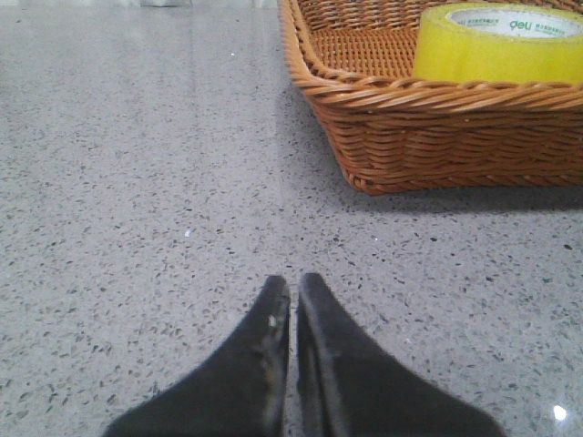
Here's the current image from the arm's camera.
1. Estimate the distance from the camera to point (x=88, y=145). Measure in cm. Digits only.
27.9
2. Estimate how far from the lens point (x=195, y=286) is. Measure in cm. Digits only.
18.2
3. Measured from the camera, is point (x=361, y=21) farther than point (x=28, y=159)? (Y/N)
Y.
4. In terms of distance from the camera, does point (x=269, y=125) exceed point (x=526, y=235)? (Y/N)
Y.
